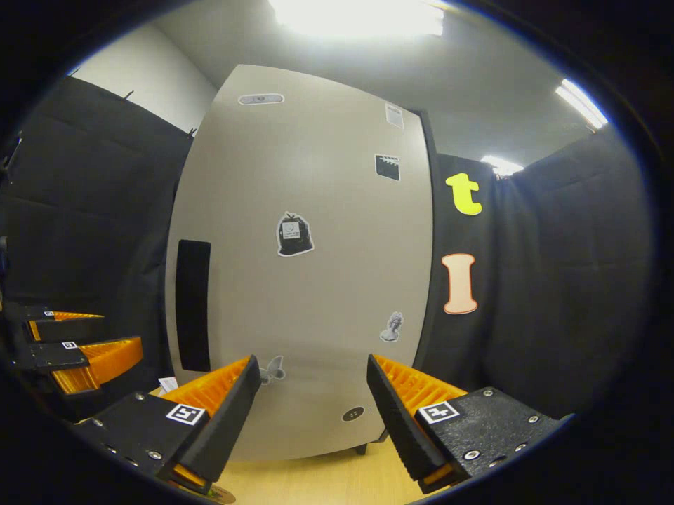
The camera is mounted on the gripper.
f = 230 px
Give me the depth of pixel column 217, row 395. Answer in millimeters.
84 millimeters.
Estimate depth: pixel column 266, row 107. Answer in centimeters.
19.8 centimeters.
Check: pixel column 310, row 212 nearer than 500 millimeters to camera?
Yep.
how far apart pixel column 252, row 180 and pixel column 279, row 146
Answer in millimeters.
56 millimeters.
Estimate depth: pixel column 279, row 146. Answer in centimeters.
20.8 centimeters.
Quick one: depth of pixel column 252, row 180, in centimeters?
19.2 centimeters.
